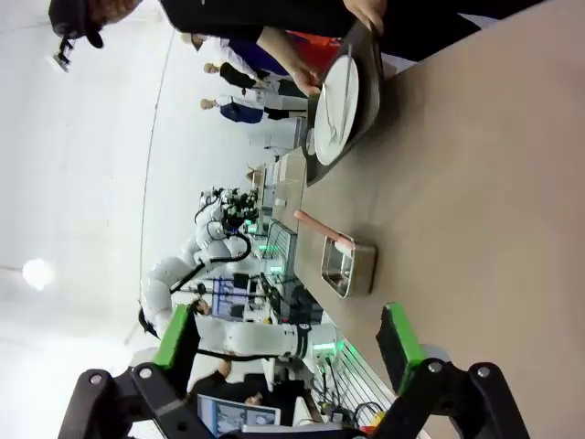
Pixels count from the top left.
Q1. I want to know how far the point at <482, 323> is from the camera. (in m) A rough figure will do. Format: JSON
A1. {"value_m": 0.35}

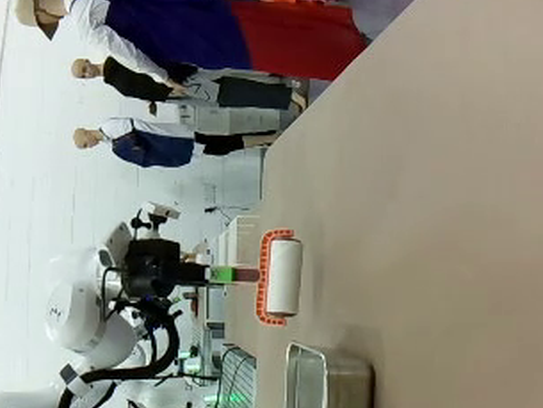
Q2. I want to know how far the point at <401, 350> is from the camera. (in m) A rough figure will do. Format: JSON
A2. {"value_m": 0.60}

